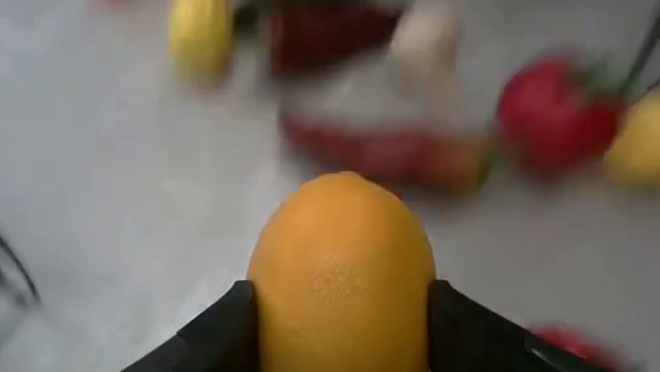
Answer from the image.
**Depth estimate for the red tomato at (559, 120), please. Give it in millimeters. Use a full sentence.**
The red tomato at (559, 120) is at a depth of 253 mm.

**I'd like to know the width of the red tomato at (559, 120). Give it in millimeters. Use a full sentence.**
A gripper closing on the red tomato at (559, 120) needs an opening of about 74 mm.

